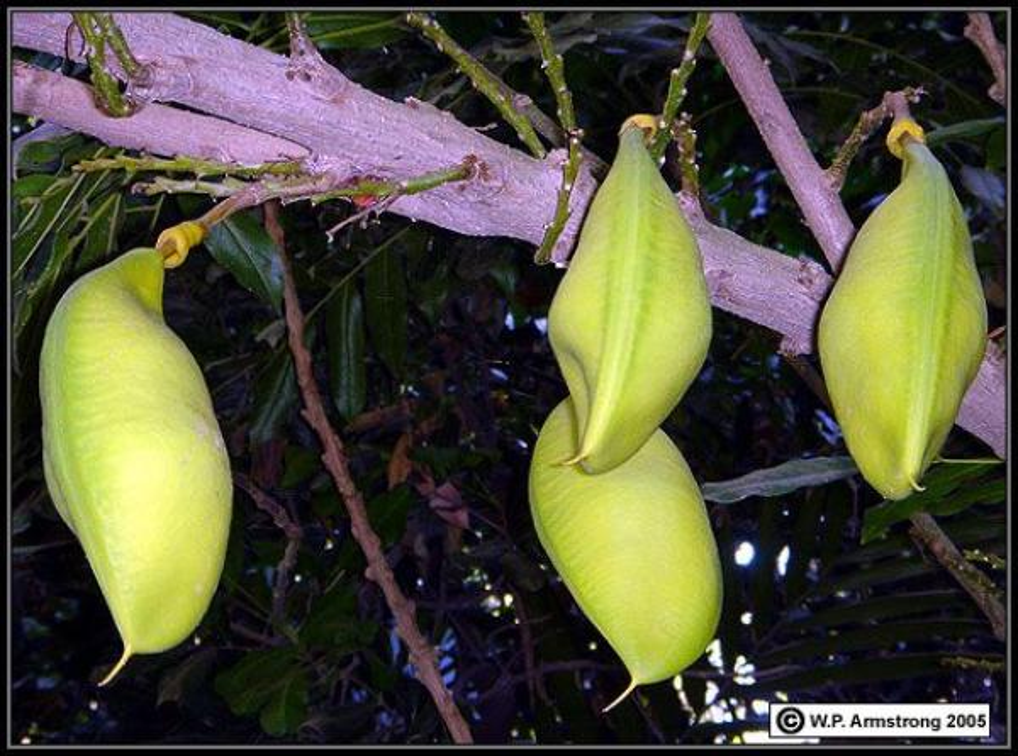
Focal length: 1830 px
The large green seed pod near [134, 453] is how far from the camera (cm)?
58.9
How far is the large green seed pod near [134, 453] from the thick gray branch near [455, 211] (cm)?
14.8
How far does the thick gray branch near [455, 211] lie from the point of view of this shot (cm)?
65.6
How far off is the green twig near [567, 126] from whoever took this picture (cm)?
63.4
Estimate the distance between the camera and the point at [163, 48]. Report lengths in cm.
62.1
